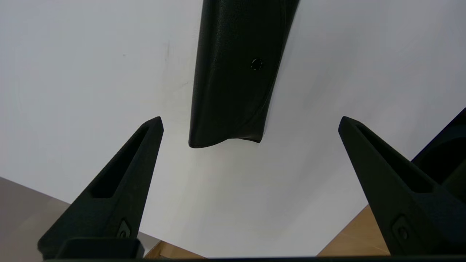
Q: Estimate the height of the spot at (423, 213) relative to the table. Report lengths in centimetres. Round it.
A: 16 centimeters
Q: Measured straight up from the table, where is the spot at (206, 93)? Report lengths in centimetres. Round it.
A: 4 centimeters
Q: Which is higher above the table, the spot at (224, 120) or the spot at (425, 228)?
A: the spot at (425, 228)
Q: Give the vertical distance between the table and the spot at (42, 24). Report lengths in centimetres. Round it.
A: 0 centimeters
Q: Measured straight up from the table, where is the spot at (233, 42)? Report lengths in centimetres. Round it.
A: 4 centimeters
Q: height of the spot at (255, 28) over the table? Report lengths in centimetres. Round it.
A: 3 centimeters
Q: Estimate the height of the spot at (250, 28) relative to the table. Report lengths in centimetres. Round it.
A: 4 centimeters
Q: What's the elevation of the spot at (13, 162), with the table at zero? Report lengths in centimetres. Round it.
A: 0 centimeters
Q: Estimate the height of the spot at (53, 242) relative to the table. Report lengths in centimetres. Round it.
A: 18 centimeters
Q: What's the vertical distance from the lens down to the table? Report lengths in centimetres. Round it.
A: 22 centimeters
